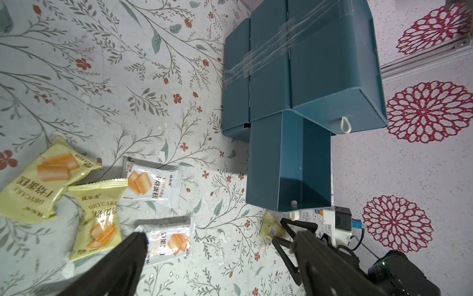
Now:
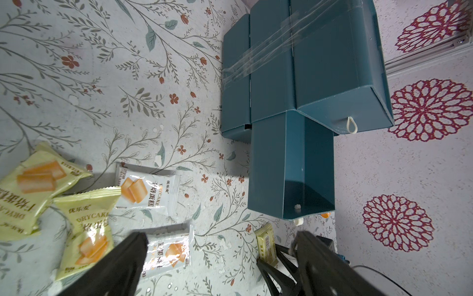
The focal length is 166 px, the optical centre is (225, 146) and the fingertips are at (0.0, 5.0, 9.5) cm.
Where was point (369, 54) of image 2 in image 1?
[358, 57]
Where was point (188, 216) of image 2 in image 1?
[189, 209]
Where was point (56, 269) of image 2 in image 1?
[70, 252]
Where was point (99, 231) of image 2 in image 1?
[108, 218]
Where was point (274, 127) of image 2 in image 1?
[271, 126]
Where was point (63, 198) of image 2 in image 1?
[76, 187]
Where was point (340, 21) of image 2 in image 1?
[332, 27]
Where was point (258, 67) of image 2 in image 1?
[257, 69]
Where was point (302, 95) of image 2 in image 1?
[297, 95]
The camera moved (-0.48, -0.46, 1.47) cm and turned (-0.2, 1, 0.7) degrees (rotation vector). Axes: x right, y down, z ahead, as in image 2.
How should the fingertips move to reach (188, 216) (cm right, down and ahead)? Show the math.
In image 1: (189, 209)
Lens distortion: small
Without the rotation = (189, 209) rotated by (0.2, -1, -0.7) degrees = (187, 209)
Shift in y = 209 − 216 = -7 px, too small to triangulate
Estimated depth ≈ 25.8 cm
Right of the camera ≈ -5.7 cm
Down from the camera ≈ 10.1 cm
Offset = (right, down, depth) − fingertips = (-5.7, 10.1, 25.8) − (0.0, 5.0, 9.5) = (-5.7, 5.1, 16.3) cm
Is that point where the fingertips would close? no
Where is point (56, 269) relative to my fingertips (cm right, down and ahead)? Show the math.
In image 1: (70, 252)
Lens distortion: small
Without the rotation = (70, 252) rotated by (0.2, -1, -0.7) degrees = (66, 255)
Shift in y = 255 − 269 = -14 px
Pixels from centre = 255 − 146 = 109 px
Depth = (focal length × move down − pixels from centre × move ahead) ÷ shift = (166 × (-0.46) − 109 × 1.47) ÷ (-14) = (-76.36 − 160.23) ÷ (-14) = -236.59 ÷ (-14) = 16.9 cm
Right of the camera ≈ -17.2 cm
Down from the camera ≈ 11.9 cm
Offset = (right, down, depth) − fingertips = (-17.2, 11.9, 16.9) − (0.0, 5.0, 9.5) = (-17.2, 6.9, 7.4) cm
Is that point where the fingertips would close? no
